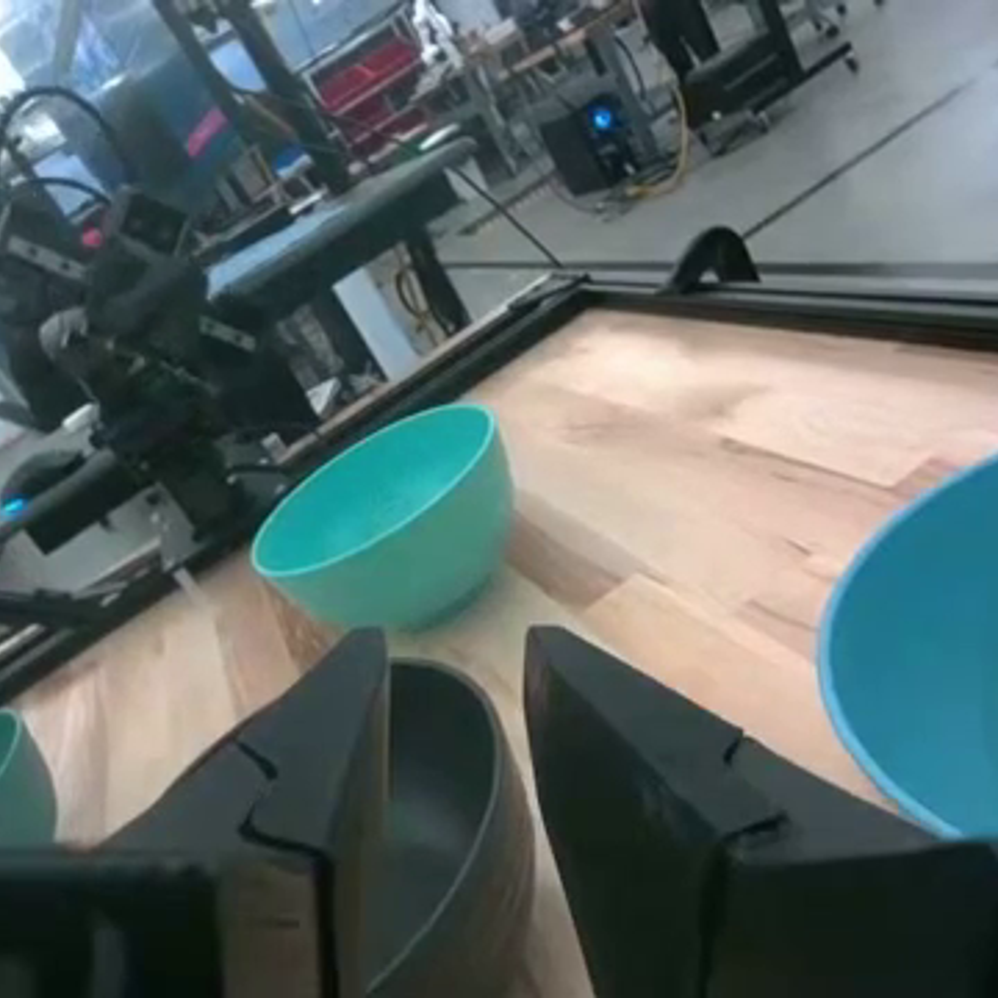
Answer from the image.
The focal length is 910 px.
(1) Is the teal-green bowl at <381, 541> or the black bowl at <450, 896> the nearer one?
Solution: black bowl
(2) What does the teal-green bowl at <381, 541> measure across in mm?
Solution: 124
